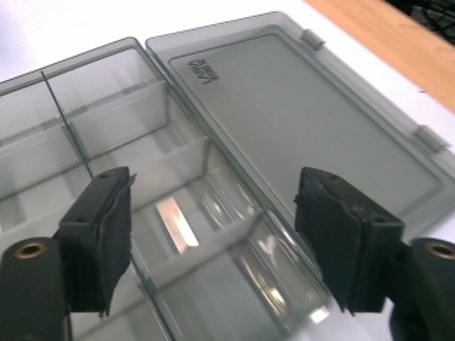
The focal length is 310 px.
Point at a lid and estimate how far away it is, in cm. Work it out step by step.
Pixel: (295, 116)
Opposite edges: (187, 31), (424, 229)
Span in the image = √((424 − 187)² + (229 − 31)²) = 309 px
Physical span ≈ 23.0 cm
Depth = focal length × physical span / span in the image = 310 × 23.0 / 309 = 23.1 cm
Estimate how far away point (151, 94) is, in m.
0.19
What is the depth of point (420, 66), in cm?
27.9
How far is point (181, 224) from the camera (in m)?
0.18
